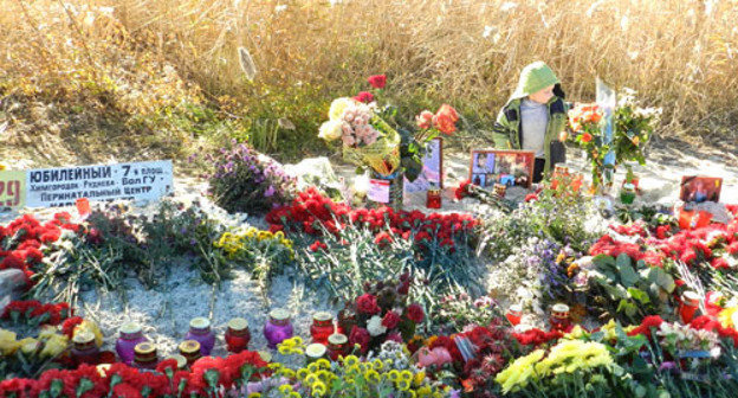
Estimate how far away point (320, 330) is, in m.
2.896
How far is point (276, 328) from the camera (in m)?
2.945
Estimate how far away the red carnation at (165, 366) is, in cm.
249.0
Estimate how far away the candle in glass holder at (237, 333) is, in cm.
285.9
